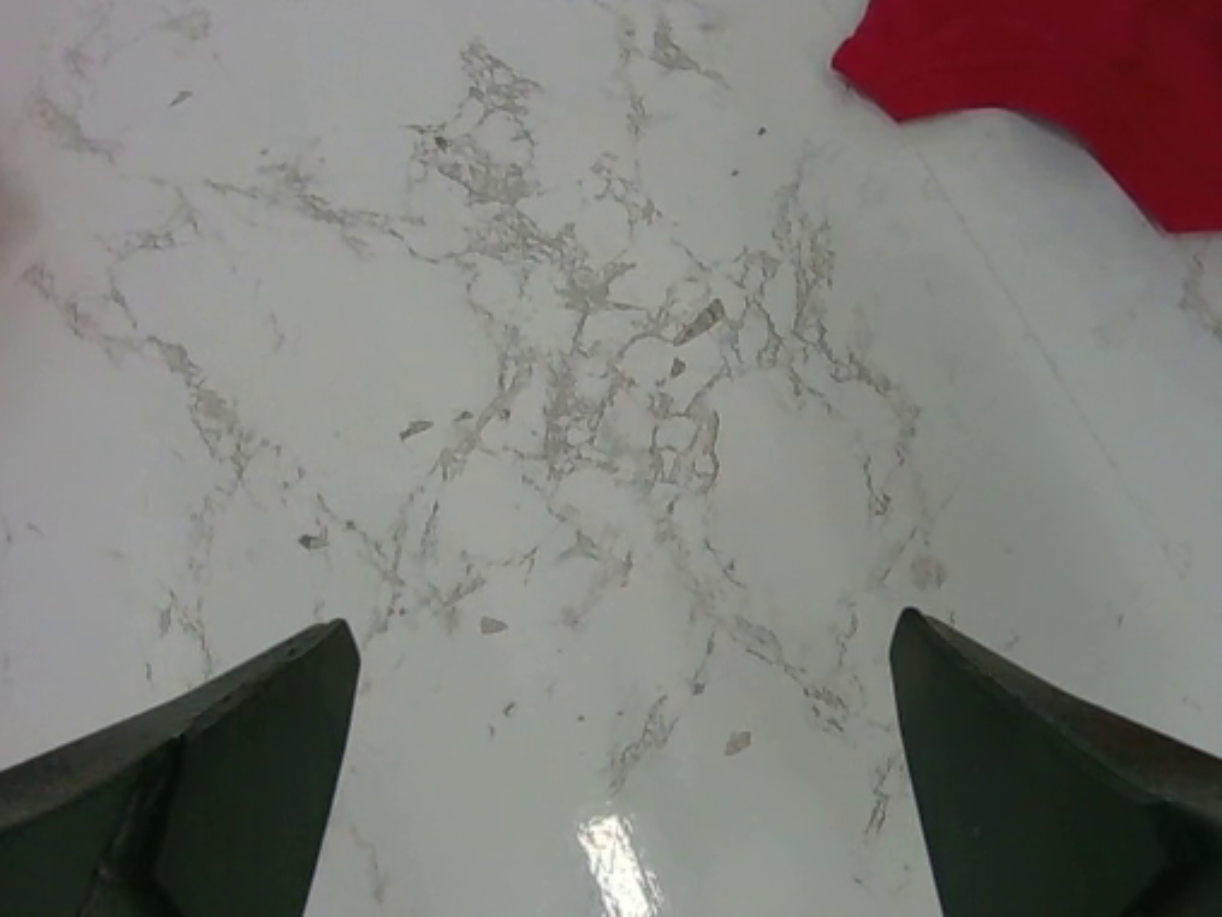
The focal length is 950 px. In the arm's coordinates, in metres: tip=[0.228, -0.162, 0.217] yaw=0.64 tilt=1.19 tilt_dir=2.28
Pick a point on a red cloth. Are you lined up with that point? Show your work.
Red cloth: pixel (1163, 51)
Going straight down, the gripper lands at: (716, 746)
Gap right in the picture ~ 0.185 m
Gap up in the picture ~ 0.259 m
Picture right, in the arm's axes = (cos(yaw), sin(yaw)) = (cos(0.64), sin(0.64)) = (0.802, 0.597)
Picture up, in the arm's axes = (-sin(yaw), cos(yaw)) = (-0.597, 0.802)
Move = gap right * picture right + gap up * picture up = 0.185 * (0.802, 0.597) + 0.259 * (-0.597, 0.802) = (-0.006, 0.318) m
Goal = tip + move = (0.228, -0.162) + (-0.006, 0.318) = (0.222, 0.156) m
Distance to move = sqrt((-0.006)**2 + 0.318**2) = 0.318 m
Lined up (within 0.02 m)? 0.318 >= 0.02, so no
